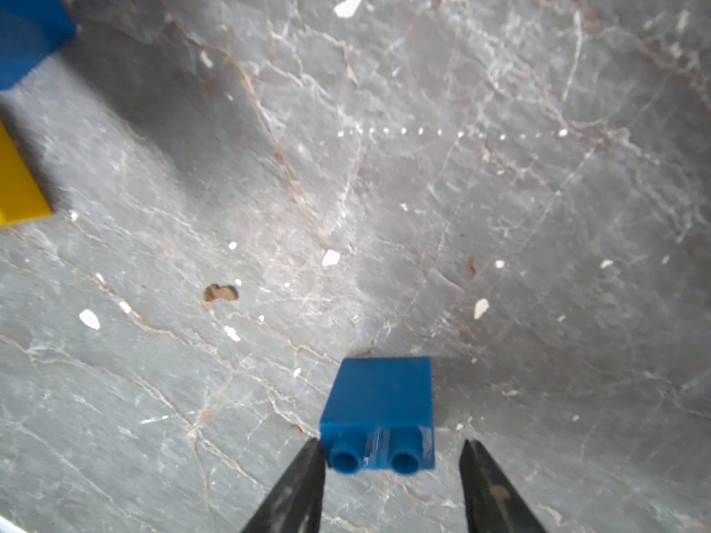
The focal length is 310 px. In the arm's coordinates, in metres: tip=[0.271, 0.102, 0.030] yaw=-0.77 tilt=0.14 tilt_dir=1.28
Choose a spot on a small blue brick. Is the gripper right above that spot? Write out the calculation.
Small blue brick: pixel (378, 398)
Spot straight below the gripper: (398, 455)
Gap right in the picture ≈ -0.007 m
Gap up in the picture ≈ 0.016 m
Picture right, in the arm's axes = (cos(yaw), sin(yaw)) = (cos(-0.77), sin(-0.77)) = (0.718, -0.696)
Picture up, in the arm's axes = (-sin(yaw), cos(yaw)) = (0.696, 0.718)
Move = gap right × picture right + gap up × picture up = -0.007 × (0.718, -0.696) + 0.016 × (0.696, 0.718) = (0.006, 0.016) m
Goal = tip + move = (0.271, 0.102) + (0.006, 0.016) = (0.277, 0.118) m
Distance to move = √(0.006² + 0.016²) = 0.017 m
Lined up (within 0.02 m)? 0.017 < 0.02, so yes
